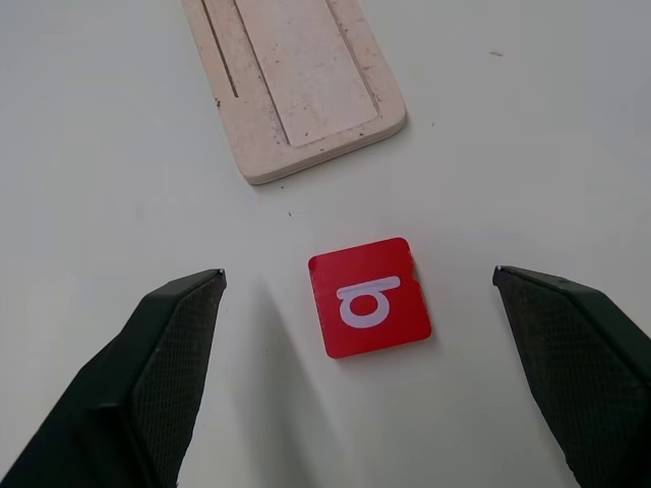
Tell me how much more distant the spot at (406,93) is than the tile near (368,297).
=> 32 millimetres.
Tell me how much more distant the spot at (263,220) is than the spot at (596,333).
=> 80 millimetres.
The spot at (434,305) is it farther from camera than the spot at (347,29)?
=> No.
Report the depth value at the spot at (270,250).
=> 141 millimetres.
Check: the spot at (292,251) nearer than 90 millimetres to camera?
=> No.
Measure how far the tile near (368,297) and the spot at (263,220) are from each other.
=> 50 millimetres.
